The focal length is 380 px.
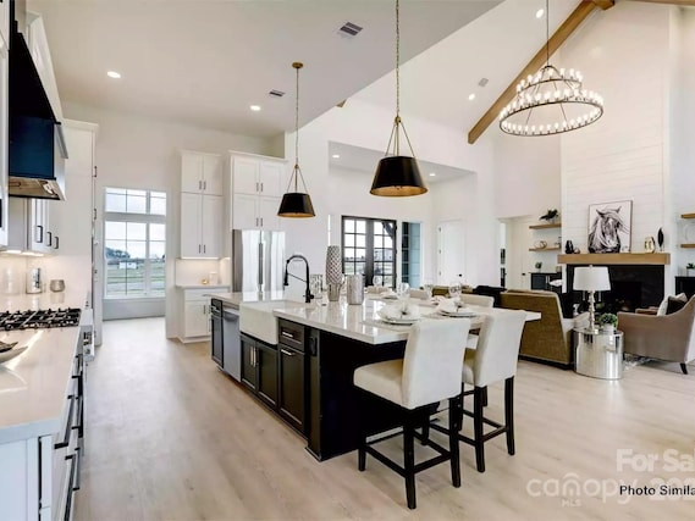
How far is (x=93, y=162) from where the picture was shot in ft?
16.3

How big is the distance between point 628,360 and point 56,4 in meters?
7.13

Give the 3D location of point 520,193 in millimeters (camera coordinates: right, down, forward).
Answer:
(4151, -1605, 9141)

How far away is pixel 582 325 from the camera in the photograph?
4.53 meters

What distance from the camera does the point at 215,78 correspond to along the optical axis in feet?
15.5

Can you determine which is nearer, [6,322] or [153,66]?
[6,322]

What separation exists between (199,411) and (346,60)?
3.85m

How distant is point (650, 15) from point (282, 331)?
27.6 feet

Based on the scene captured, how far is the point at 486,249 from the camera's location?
9492 millimetres

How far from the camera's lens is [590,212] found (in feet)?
24.3

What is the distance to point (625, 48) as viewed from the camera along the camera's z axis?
22.7ft

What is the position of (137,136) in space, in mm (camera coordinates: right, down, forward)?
(-3251, -1929, 5987)

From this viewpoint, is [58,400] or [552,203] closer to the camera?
[58,400]

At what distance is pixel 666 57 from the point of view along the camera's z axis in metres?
6.42

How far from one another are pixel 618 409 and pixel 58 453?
12.7ft

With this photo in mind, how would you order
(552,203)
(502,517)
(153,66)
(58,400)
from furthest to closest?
(552,203) > (153,66) > (502,517) > (58,400)

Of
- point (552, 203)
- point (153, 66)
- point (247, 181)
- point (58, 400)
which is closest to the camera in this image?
point (58, 400)

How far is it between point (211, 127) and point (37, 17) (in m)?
3.66

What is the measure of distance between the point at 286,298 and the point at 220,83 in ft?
9.60

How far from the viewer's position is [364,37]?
382 cm

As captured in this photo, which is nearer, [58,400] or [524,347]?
[58,400]

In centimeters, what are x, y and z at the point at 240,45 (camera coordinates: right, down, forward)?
(-111, -223, 400)

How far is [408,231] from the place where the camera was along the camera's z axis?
35.1ft
